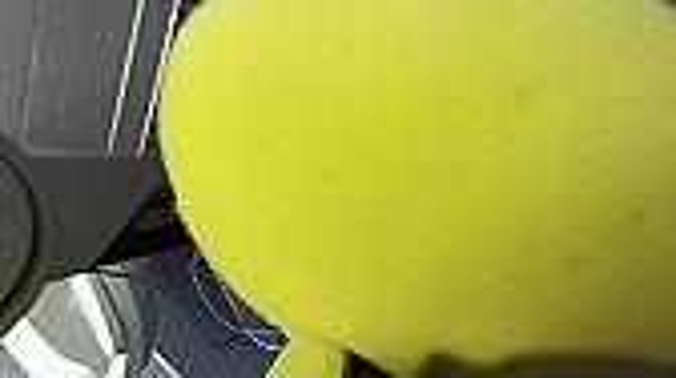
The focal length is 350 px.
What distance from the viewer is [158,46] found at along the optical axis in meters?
0.915

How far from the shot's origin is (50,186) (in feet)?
0.674

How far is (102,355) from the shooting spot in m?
0.655

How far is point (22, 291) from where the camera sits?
0.555ft

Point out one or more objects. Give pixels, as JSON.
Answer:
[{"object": "bright yellow sponge", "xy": [424, 170]}]

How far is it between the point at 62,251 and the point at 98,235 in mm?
23

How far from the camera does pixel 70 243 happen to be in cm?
21.0

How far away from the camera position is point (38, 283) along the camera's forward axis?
17.5cm

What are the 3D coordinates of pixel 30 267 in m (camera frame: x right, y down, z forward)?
(-0.149, 0.038, 0.174)

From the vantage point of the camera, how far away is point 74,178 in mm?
218

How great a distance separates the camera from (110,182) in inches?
9.38

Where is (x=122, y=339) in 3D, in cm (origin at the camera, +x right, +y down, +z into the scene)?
(-34.2, 24.6, 58.0)
